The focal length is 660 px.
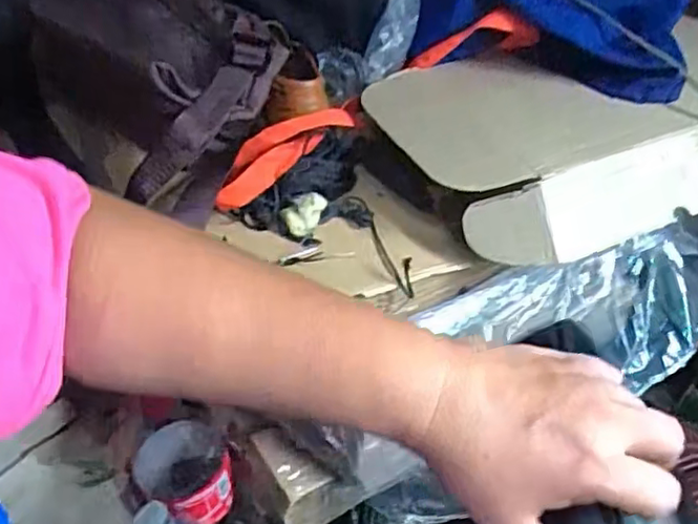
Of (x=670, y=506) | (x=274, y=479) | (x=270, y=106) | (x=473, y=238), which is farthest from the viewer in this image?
(x=274, y=479)

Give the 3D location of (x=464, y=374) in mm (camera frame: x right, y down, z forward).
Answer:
(53, 52, 308)

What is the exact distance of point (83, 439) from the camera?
2.228ft

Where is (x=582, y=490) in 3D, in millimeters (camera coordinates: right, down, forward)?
(104, 102, 297)

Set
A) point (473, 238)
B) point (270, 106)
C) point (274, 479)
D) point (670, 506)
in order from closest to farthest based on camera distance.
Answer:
point (670, 506)
point (473, 238)
point (270, 106)
point (274, 479)

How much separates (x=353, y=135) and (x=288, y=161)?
7.3 cm

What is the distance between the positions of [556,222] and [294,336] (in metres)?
0.290

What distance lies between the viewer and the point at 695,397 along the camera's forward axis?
90.1 centimetres

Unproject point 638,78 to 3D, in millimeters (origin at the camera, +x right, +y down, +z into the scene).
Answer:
(251, -159, 571)

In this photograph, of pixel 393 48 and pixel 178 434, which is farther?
pixel 178 434

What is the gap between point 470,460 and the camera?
1.003ft

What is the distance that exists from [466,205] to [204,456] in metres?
0.399

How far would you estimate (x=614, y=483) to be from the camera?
29.4cm

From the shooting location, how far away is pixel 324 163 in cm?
58.3

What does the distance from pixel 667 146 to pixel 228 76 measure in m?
0.376

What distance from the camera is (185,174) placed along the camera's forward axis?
1.946 feet

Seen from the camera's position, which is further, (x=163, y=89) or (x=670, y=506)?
(x=163, y=89)

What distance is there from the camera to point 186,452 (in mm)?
702

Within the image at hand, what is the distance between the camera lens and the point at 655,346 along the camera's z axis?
0.657m

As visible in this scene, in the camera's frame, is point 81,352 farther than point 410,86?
No

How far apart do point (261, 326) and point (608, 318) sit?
1.430ft

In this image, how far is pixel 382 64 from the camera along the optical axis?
612mm

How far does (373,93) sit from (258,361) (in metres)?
0.356
